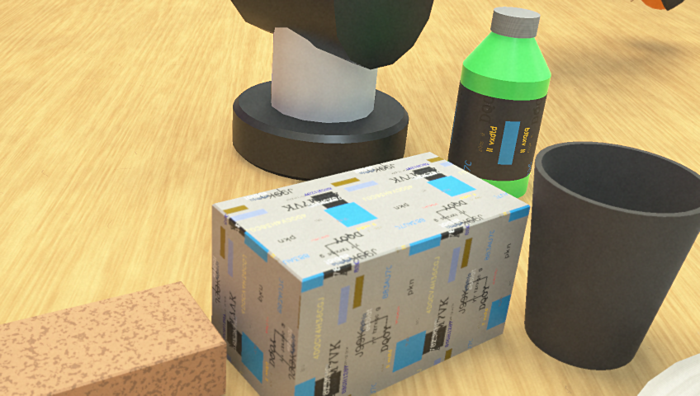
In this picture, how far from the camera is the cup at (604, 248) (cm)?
32.0 centimeters

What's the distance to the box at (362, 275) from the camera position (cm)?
29.1 centimeters

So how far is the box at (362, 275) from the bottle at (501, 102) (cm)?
23.1 centimeters

